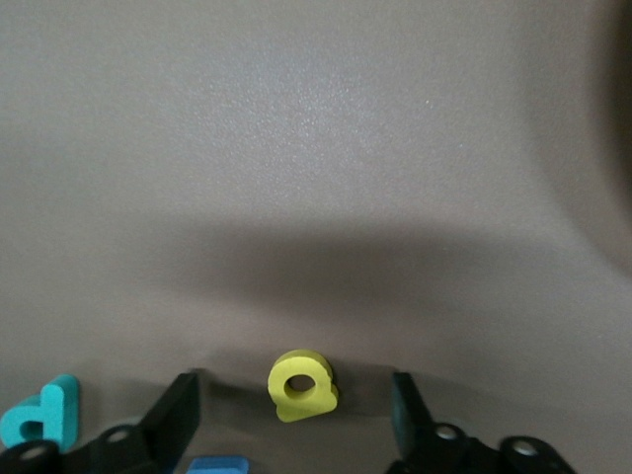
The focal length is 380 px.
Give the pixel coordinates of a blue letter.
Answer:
(215, 464)

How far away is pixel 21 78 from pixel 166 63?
0.055m

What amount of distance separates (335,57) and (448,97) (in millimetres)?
43

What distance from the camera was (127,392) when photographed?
15.5 cm

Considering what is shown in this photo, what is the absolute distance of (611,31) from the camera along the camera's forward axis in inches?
5.26

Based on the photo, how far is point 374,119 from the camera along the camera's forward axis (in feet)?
0.457

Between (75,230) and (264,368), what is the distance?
0.300 ft

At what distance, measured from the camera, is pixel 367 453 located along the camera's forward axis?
156 millimetres

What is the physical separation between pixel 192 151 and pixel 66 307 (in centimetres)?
8.1

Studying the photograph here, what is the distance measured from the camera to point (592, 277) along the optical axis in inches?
5.67

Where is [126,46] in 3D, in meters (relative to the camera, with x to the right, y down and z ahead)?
(-0.070, -0.071, 0.139)

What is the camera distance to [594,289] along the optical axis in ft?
0.475

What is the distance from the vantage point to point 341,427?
154 millimetres

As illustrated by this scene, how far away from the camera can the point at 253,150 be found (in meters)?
0.142

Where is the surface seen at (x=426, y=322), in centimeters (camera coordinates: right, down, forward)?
(4.1, 3.1, 14.8)
